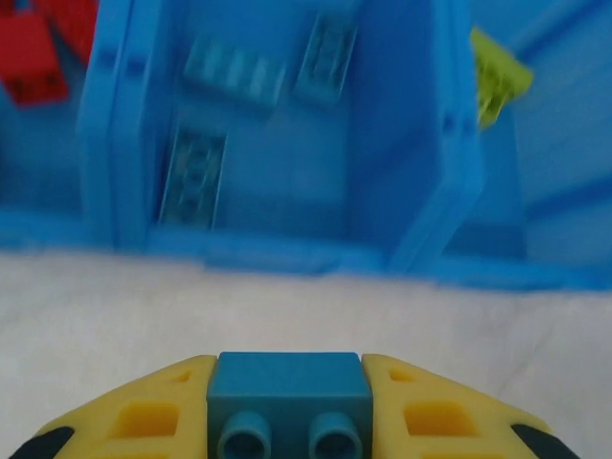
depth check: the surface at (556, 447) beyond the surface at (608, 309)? No.
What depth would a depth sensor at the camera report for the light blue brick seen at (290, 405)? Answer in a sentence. It's about 6.8 centimeters away.
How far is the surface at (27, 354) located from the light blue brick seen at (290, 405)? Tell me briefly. Roughly 21.8 centimeters.
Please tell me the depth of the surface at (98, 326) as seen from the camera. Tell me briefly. 23.5 centimeters, roughly.
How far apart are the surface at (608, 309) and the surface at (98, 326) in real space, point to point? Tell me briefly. About 38.3 centimeters, straight-line.
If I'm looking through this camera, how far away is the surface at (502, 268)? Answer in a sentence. It's 25.9 centimeters away.
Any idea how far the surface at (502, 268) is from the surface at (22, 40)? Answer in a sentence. They're about 30.9 centimeters apart.
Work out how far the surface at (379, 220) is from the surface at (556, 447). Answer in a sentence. My estimate is 18.9 centimeters.
